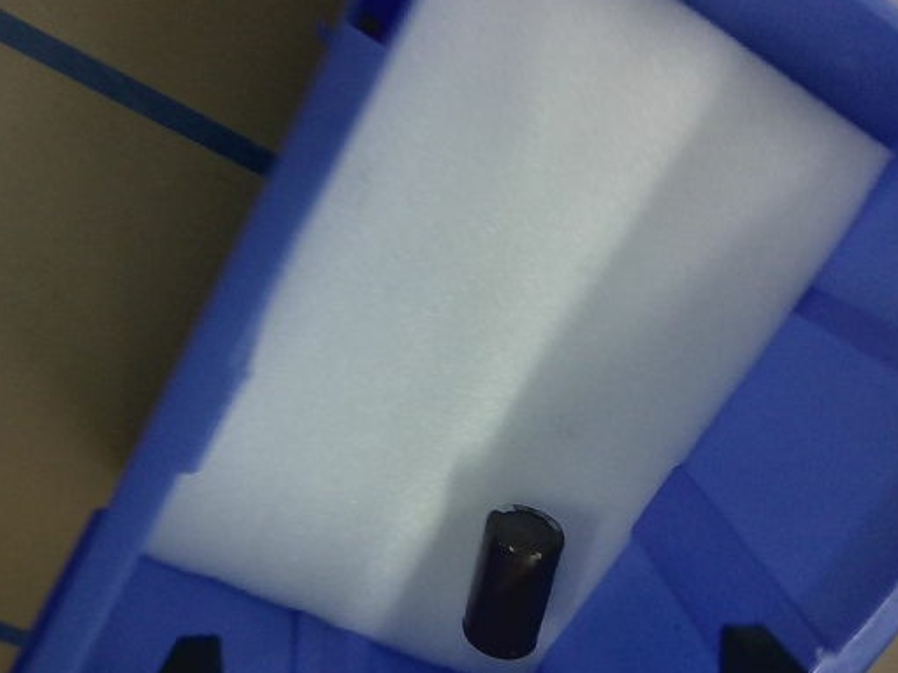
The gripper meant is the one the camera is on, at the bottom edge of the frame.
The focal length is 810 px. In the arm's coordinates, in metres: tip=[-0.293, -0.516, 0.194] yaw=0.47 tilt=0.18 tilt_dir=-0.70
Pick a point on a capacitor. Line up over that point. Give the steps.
Capacitor: at (524, 540)
Where the gripper would land: (403, 378)
Offset right in the image ≈ 0.049 m
Offset up in the image ≈ -0.069 m
Image right, in the arm's axes = (cos(yaw), sin(yaw)) = (cos(0.47), sin(0.47)) = (0.892, 0.453)
Image up, in the arm's axes = (-sin(yaw), cos(yaw)) = (-0.453, 0.892)
Move = offset right * image right + offset up * image up = 0.049 * (0.892, 0.453) + (-0.069) * (-0.453, 0.892) = (0.075, -0.039) m
Goal = tip + move = (-0.293, -0.516) + (0.075, -0.039) = (-0.218, -0.555) m
Distance to move = sqrt(0.075^2 + (-0.039)^2) = 0.085 m
Already lined up (within 0.02 m)? 0.085 >= 0.02, so no
